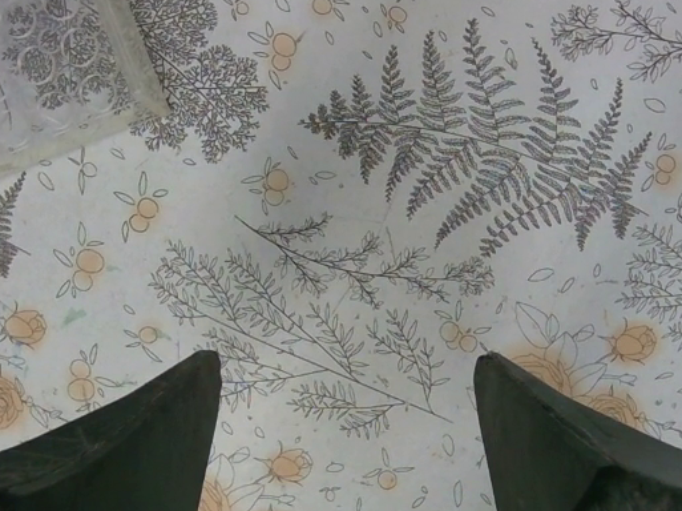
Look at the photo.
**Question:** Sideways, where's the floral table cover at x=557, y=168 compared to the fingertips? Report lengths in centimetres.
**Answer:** 9.6 right

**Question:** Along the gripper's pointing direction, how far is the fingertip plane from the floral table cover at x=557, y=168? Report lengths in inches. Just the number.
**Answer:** 5.2

